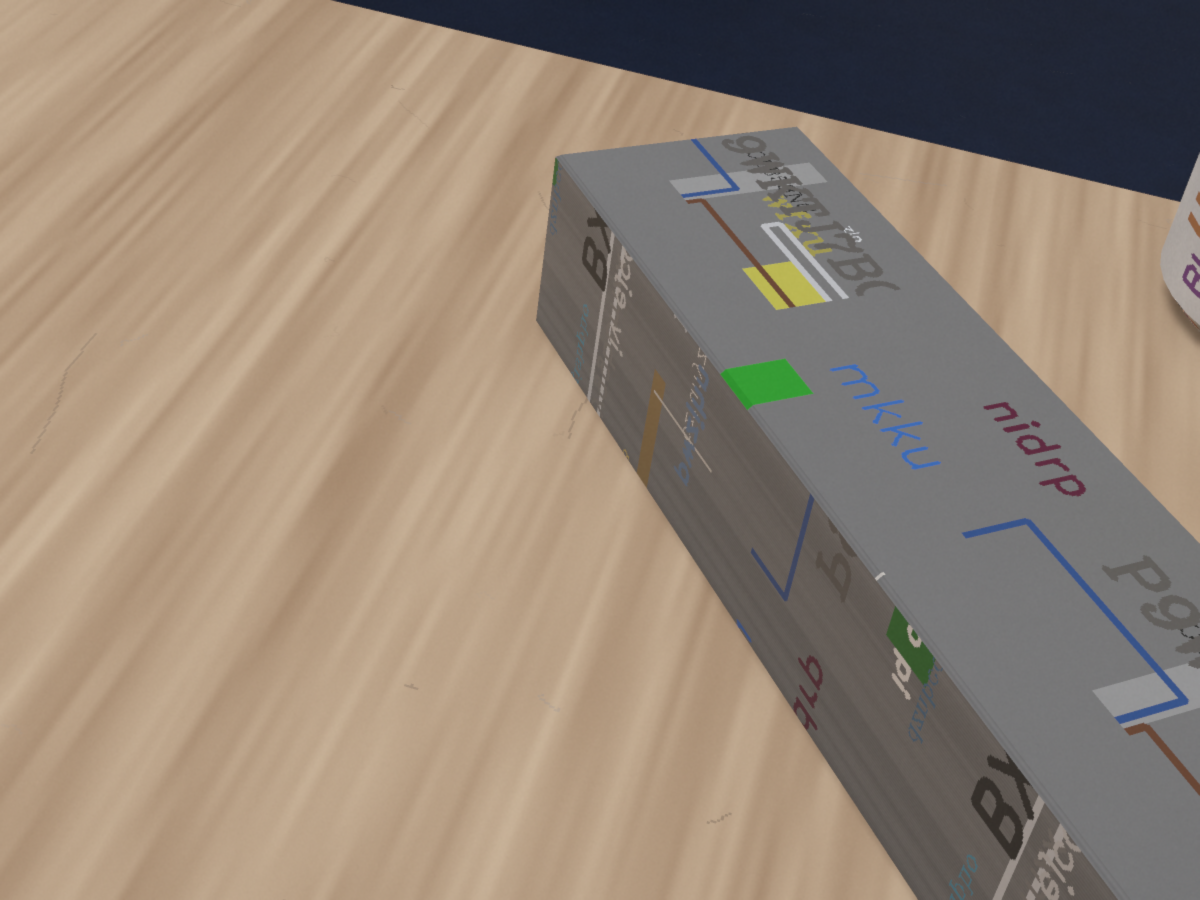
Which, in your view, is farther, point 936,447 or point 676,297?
point 676,297

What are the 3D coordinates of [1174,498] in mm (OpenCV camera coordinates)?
(102, 9, 306)

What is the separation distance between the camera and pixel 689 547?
0.911 ft

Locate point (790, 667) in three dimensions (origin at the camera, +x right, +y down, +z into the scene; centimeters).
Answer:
(2.8, 3.2, 25.3)

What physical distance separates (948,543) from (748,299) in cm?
5.8

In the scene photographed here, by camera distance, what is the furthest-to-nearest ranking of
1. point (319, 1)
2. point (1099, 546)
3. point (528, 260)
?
point (319, 1)
point (528, 260)
point (1099, 546)

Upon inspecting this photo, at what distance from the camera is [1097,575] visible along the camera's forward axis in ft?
0.758

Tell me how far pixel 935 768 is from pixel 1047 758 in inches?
0.77

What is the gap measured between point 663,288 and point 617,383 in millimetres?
26

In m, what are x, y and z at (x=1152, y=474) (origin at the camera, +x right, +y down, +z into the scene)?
(0.099, 0.004, 0.310)

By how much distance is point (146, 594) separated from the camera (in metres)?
0.258

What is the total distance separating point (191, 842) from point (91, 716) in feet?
0.086

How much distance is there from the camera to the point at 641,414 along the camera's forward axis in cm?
28.6

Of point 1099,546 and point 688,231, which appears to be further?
point 688,231

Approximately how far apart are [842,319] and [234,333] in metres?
0.111

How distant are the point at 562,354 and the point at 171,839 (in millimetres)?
122

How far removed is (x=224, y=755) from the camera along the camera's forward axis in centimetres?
23.7

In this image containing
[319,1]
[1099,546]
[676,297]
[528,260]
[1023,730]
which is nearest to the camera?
[1023,730]

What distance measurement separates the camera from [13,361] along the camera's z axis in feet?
0.971

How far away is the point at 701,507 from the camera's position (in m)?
0.271

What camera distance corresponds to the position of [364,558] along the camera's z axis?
0.269 metres

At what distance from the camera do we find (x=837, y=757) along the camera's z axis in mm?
244
